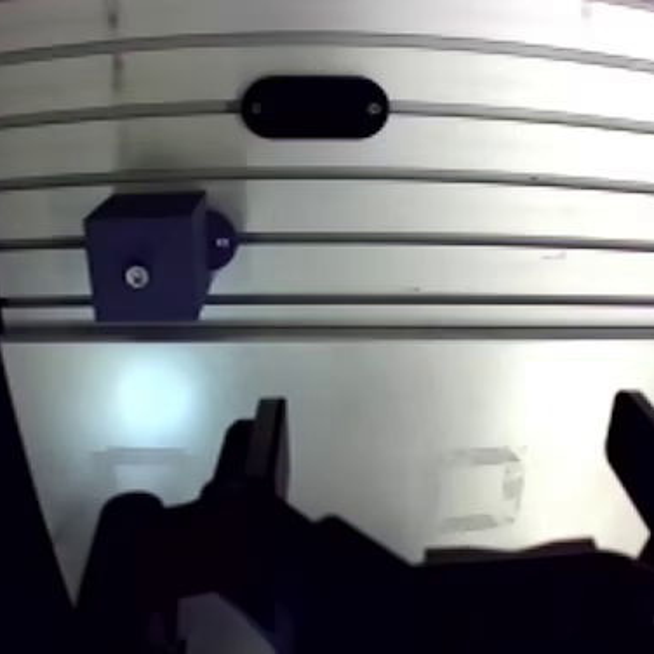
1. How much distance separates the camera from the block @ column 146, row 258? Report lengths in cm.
approximately 43.2 cm
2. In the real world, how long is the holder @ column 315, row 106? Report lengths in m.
approximately 0.110 m
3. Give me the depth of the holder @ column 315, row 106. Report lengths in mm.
approximately 452 mm
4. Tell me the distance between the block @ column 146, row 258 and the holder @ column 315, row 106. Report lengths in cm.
approximately 15.8 cm
